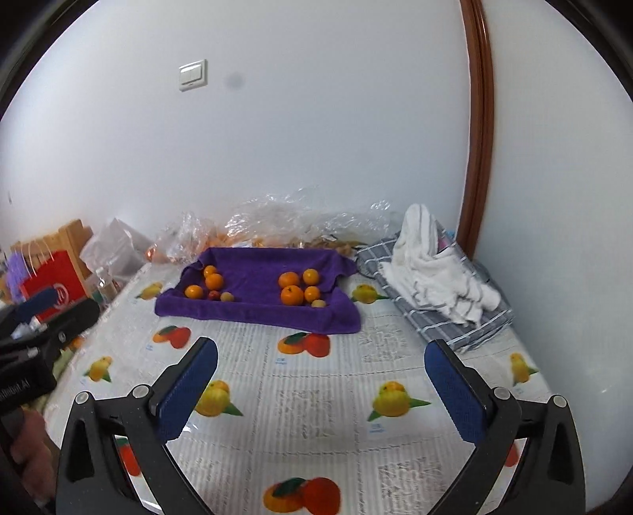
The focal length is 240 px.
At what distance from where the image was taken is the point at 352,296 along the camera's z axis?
1.566ft

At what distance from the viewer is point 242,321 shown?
0.411 m

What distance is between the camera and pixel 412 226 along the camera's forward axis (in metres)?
0.465

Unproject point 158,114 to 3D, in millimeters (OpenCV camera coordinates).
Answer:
(-483, -460, 490)

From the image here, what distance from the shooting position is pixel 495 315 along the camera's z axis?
1.225 feet

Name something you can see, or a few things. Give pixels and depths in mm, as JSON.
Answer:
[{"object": "purple towel", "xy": [253, 311], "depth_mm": 402}, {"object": "small yellow-green fruit", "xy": [226, 297], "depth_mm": 439}]

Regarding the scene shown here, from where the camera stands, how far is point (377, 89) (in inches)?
19.11

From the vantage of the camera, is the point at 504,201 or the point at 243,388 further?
the point at 504,201

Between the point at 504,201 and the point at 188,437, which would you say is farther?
the point at 504,201

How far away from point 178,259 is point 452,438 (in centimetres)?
68.5

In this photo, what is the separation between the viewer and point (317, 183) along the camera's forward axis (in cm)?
62.1

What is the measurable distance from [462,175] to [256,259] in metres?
0.625

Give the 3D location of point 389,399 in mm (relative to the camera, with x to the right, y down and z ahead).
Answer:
(91, 173, 285)

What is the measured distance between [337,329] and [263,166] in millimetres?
460

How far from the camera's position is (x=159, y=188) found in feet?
2.006

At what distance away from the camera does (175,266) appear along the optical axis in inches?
22.36

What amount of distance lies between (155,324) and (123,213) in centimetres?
55.8

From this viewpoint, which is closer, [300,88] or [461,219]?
[300,88]
